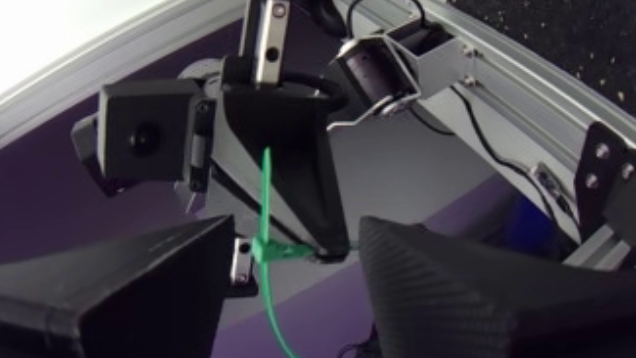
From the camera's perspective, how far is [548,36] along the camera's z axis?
1.106ft

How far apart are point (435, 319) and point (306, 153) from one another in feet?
0.375

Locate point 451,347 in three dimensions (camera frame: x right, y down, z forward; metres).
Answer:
(0.024, 0.032, 0.076)

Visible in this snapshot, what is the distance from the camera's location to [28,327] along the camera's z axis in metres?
0.045

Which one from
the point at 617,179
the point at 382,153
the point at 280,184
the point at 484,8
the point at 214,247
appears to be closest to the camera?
the point at 214,247

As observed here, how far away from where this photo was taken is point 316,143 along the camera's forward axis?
0.185 m

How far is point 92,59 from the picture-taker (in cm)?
64.4

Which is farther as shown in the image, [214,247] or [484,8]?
[484,8]

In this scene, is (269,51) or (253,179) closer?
(253,179)

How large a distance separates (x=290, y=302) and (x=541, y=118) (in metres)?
1.299

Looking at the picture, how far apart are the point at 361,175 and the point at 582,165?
1421 mm

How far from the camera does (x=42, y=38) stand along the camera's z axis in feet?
2.039

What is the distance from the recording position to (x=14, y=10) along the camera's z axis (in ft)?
1.870

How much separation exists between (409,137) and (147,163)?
1669 mm

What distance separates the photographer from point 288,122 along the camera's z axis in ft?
0.616

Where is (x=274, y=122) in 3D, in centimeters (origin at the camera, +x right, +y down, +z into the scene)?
(-1.8, -2.4, 18.5)

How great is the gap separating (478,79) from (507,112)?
0.048 meters

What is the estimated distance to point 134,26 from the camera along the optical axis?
641 millimetres

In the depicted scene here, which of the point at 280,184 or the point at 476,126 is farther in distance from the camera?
the point at 476,126

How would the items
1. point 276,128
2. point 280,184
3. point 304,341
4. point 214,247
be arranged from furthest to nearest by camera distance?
1. point 304,341
2. point 276,128
3. point 280,184
4. point 214,247

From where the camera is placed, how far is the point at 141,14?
66.4 centimetres

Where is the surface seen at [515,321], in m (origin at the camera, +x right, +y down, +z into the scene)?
(0.026, 0.019, 0.052)

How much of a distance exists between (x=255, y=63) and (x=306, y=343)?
144.8 centimetres
